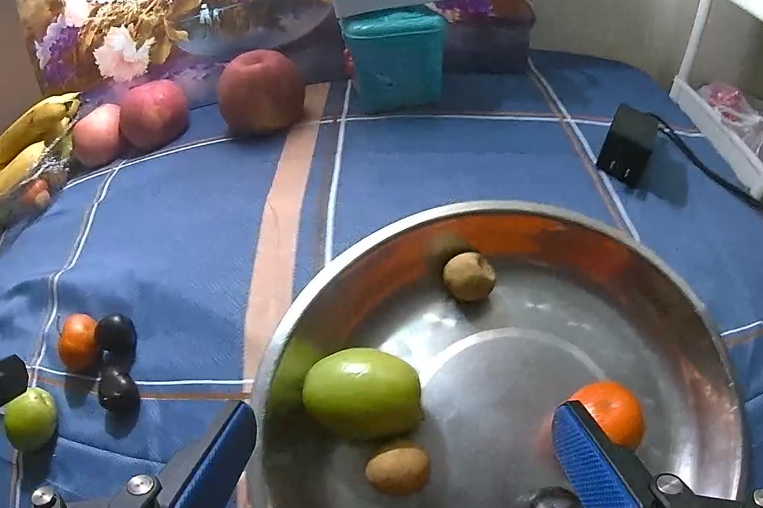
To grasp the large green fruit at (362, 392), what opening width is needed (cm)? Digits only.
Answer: 5.0
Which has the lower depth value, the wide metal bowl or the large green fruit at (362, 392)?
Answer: large green fruit
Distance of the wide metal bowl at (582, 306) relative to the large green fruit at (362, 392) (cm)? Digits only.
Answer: 13.3
